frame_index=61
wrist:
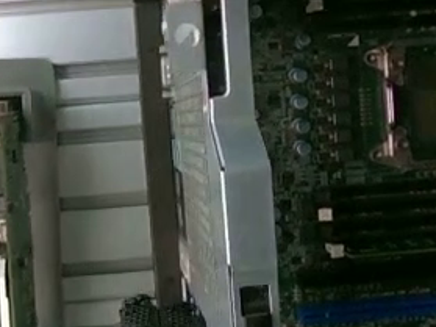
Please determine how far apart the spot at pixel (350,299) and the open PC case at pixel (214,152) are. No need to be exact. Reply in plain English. That's roughly 196 mm.
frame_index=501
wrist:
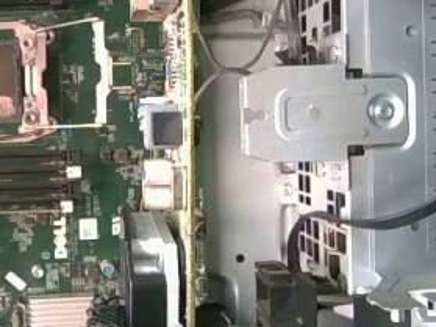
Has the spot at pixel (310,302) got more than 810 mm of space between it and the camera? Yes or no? No.
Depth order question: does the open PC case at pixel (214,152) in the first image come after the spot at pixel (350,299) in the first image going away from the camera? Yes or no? No.
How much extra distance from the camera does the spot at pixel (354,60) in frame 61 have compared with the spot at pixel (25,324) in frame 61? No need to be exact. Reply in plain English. Around 58 mm deeper.
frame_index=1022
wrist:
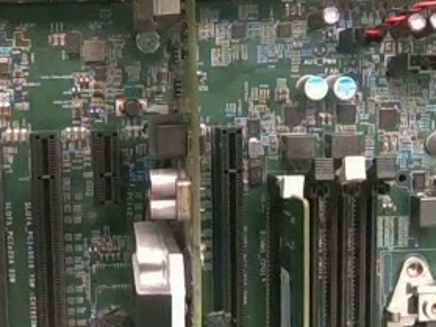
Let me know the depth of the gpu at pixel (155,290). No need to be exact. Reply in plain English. Somewhere near 132 mm.
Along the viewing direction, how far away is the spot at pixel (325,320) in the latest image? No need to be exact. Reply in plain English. Roughly 226 mm from the viewpoint.
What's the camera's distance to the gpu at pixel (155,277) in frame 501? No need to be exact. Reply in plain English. It's 133 mm away.
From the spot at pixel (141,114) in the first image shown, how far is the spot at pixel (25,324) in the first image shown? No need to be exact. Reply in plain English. Around 136 mm, point to point.
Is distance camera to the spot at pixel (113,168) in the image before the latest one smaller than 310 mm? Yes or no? No.
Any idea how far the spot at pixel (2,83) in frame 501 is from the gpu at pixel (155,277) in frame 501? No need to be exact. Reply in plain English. roughly 276 mm
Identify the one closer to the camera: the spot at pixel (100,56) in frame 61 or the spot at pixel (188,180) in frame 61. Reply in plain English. The nearer one is the spot at pixel (188,180) in frame 61.
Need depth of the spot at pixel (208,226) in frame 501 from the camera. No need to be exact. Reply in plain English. About 415 mm.
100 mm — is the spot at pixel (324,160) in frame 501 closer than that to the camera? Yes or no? No.
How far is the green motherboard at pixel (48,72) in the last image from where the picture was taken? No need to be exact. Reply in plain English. Approximately 202 mm.
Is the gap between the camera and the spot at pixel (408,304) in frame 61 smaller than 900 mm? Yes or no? Yes.
